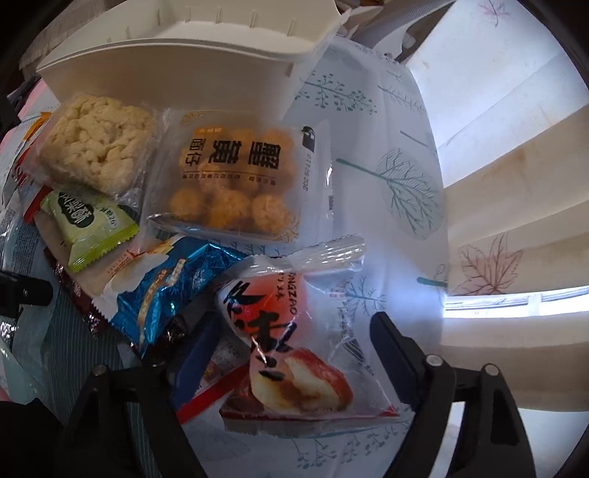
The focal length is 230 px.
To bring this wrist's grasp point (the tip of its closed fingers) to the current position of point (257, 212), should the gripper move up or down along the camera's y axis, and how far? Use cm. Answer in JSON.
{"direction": "up", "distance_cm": 5.7}

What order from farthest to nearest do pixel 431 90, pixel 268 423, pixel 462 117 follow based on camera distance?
pixel 431 90 → pixel 462 117 → pixel 268 423

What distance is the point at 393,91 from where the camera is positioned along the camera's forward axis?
0.243 m

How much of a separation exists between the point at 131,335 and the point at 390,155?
256 mm

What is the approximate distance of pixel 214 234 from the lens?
0.381 ft

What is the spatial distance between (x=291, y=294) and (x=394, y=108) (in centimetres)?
27.8

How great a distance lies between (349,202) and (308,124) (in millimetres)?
84

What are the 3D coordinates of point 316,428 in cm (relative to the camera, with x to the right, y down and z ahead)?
(0.9, 7.4, 7.3)

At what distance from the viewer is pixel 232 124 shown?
0.120m

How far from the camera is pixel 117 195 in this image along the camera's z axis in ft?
0.305

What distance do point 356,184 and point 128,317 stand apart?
189 mm

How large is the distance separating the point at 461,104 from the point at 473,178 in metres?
0.137

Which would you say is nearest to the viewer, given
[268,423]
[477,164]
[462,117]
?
[268,423]

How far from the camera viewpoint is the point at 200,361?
0.081 metres

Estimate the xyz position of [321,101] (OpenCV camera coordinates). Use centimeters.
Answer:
(2.7, -15.9, 19.7)

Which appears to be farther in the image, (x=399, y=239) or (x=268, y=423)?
(x=399, y=239)

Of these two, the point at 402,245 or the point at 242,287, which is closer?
the point at 242,287

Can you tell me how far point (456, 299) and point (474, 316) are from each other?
0.090 feet

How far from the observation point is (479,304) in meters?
0.147

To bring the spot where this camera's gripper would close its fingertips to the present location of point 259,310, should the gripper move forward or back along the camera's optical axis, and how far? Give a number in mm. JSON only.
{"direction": "back", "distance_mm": 37}

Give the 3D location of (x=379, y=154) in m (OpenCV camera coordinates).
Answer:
(0.084, -0.097, 0.199)

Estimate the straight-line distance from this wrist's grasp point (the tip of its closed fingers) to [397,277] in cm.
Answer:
9.7

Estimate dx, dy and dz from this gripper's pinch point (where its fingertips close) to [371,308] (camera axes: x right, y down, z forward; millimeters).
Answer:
(57, 7, 34)

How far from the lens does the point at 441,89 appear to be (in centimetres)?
22.9

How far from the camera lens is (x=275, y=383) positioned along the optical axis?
0.078 meters

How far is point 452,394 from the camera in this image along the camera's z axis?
0.157 feet

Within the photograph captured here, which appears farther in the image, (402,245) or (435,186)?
(435,186)
